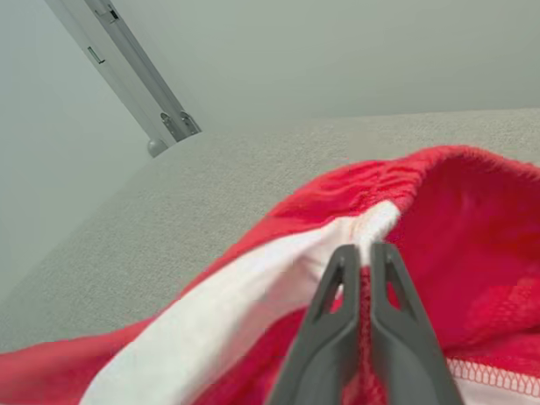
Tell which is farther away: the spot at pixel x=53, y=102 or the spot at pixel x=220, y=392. The spot at pixel x=53, y=102.
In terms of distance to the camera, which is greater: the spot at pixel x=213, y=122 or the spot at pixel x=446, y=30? The spot at pixel x=213, y=122.
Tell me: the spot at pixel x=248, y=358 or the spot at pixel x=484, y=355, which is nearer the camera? The spot at pixel x=248, y=358.
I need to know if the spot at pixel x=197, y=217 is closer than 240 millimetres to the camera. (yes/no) No.
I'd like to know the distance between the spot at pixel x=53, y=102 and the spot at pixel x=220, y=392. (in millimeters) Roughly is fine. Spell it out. Eight hundred eighty millimetres.
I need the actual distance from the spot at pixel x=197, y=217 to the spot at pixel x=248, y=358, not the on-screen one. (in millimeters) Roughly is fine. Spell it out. Three hundred two millimetres.
